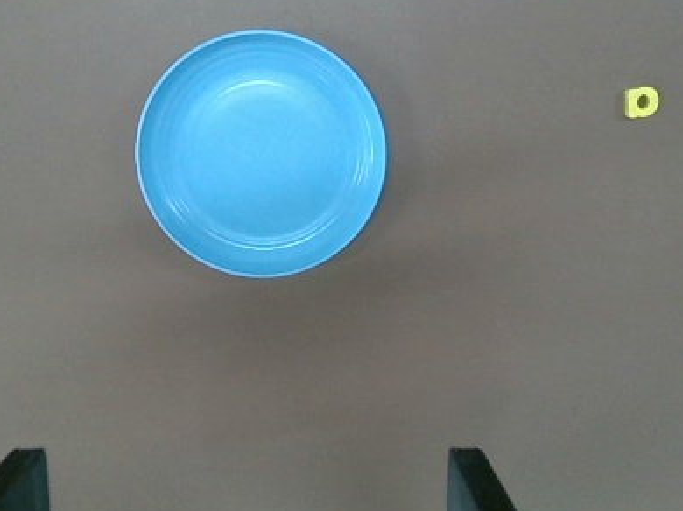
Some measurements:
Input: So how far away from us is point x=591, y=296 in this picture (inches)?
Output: Roughly 23.8 inches.
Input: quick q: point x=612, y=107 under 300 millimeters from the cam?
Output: no
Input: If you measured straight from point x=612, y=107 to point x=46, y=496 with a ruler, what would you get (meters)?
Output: Roughly 0.523 meters in a straight line.
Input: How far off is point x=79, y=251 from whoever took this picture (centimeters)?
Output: 56.1 centimeters.
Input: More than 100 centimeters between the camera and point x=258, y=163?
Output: no
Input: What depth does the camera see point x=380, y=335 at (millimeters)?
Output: About 601 millimeters.
